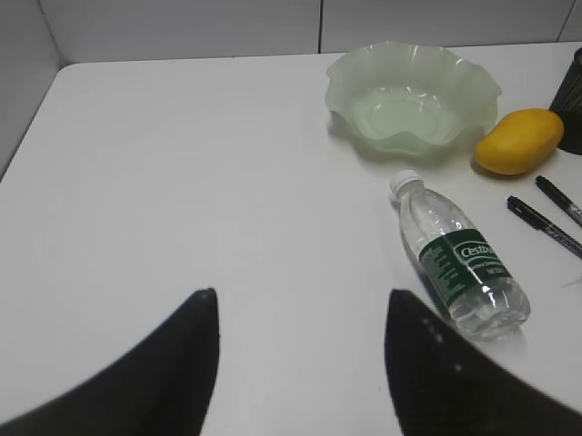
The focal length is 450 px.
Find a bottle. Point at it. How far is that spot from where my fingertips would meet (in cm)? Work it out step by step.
Where the fingertips would meet: at (301, 333), depth ~ 12.0 cm
Bottle: at (456, 257), depth ~ 37.2 cm
Ahead = object depth - fingertip depth = 37.2 - 12.0 = 25.2 cm
Right of the fingertips ~ 13.5 cm
Down from the fingertips ~ 1.1 cm
Total distance = sqrt(ahead**2 + right**2 + down**2) = sqrt(25.2**2 + 13.5**2 + 1.1**2) = 28.6 cm
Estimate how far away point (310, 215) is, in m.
0.469
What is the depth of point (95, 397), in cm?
7.1
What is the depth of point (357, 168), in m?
0.520
